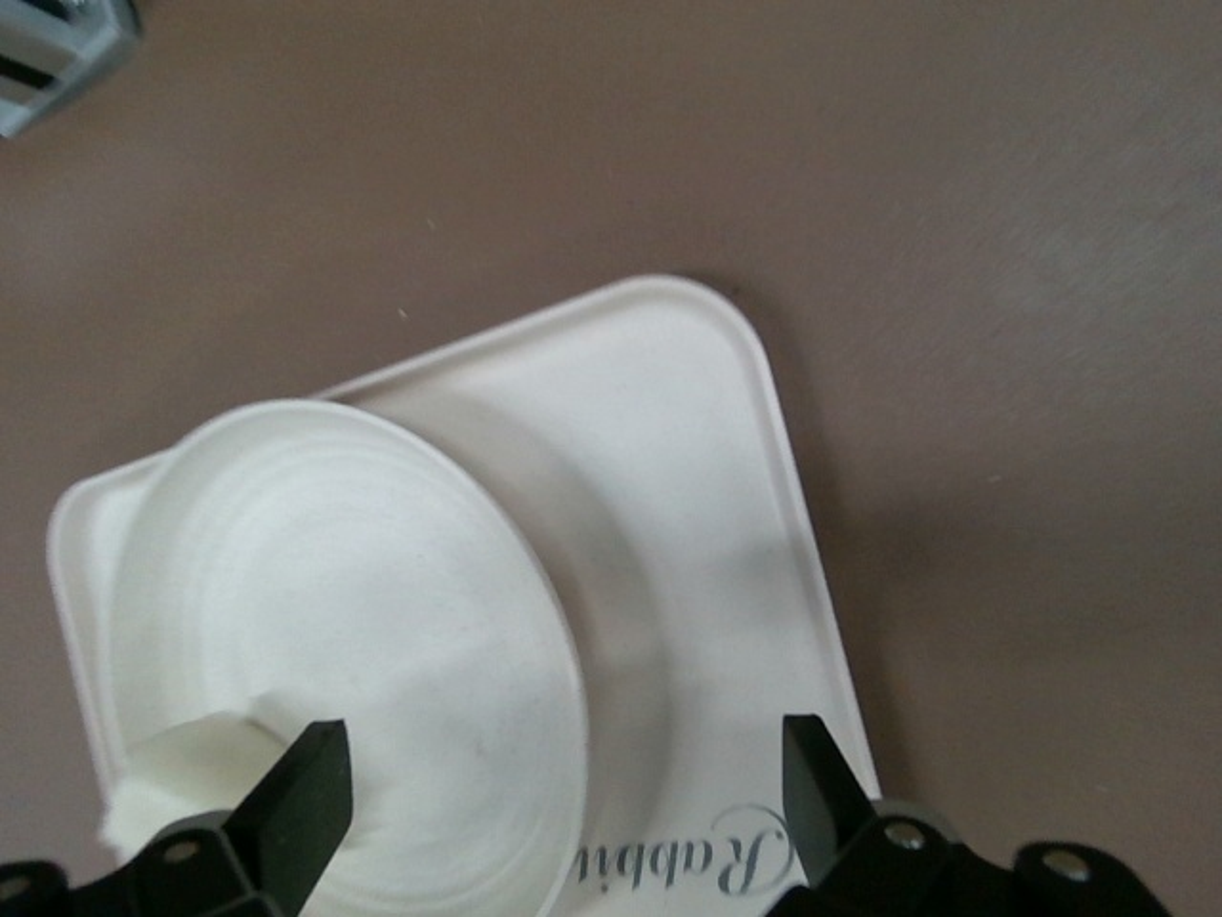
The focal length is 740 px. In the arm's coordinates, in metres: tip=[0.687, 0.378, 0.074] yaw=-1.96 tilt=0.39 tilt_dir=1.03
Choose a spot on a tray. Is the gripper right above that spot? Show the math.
Tray: at (709, 478)
Going straight down, the gripper lands at: (662, 643)
Gap right in the picture ~ 0.016 m
Gap up in the picture ~ 0.052 m
Picture right, in the arm's axes = (cos(yaw), sin(yaw)) = (cos(-1.96), sin(-1.96)) = (-0.379, -0.925)
Picture up, in the arm's axes = (-sin(yaw), cos(yaw)) = (0.925, -0.379)
Move = gap right * picture right + gap up * picture up = 0.016 * (-0.379, -0.925) + 0.052 * (0.925, -0.379) = (0.042, -0.035) m
Target = tip + move = (0.687, 0.378) + (0.042, -0.035) = (0.729, 0.343) m
Length of the move = sqrt(0.042**2 + (-0.035)**2) = 0.055 m
Lined up (within 0.02 m)? 0.055 >= 0.02, so no
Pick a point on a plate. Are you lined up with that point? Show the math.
Plate: at (363, 572)
Going straight down, the gripper lands at: (662, 643)
Gap right in the picture ~ -0.110 m
Gap up in the picture ~ 0.015 m
Picture right, in the arm's axes = (cos(yaw), sin(yaw)) = (cos(-1.96), sin(-1.96)) = (-0.379, -0.925)
Picture up, in the arm's axes = (-sin(yaw), cos(yaw)) = (0.925, -0.379)
Move = gap right * picture right + gap up * picture up = -0.110 * (-0.379, -0.925) + 0.015 * (0.925, -0.379) = (0.056, 0.096) m
Target = tip + move = (0.687, 0.378) + (0.056, 0.096) = (0.743, 0.474) m
Length of the move = sqrt(0.056**2 + 0.096**2) = 0.111 m
Lined up (within 0.02 m)? 0.111 >= 0.02, so no
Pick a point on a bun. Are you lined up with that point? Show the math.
Bun: at (174, 761)
Going straight down, the gripper lands at: (662, 643)
Gap right in the picture ~ -0.166 m
Gap up in the picture ~ -0.049 m
Picture right, in the arm's axes = (cos(yaw), sin(yaw)) = (cos(-1.96), sin(-1.96)) = (-0.379, -0.925)
Picture up, in the arm's axes = (-sin(yaw), cos(yaw)) = (0.925, -0.379)
Move = gap right * picture right + gap up * picture up = -0.166 * (-0.379, -0.925) + (-0.049) * (0.925, -0.379) = (0.018, 0.172) m
Target = tip + move = (0.687, 0.378) + (0.018, 0.172) = (0.705, 0.550) m
Length of the move = sqrt(0.018**2 + 0.172**2) = 0.173 m
Lined up (within 0.02 m)? 0.173 >= 0.02, so no
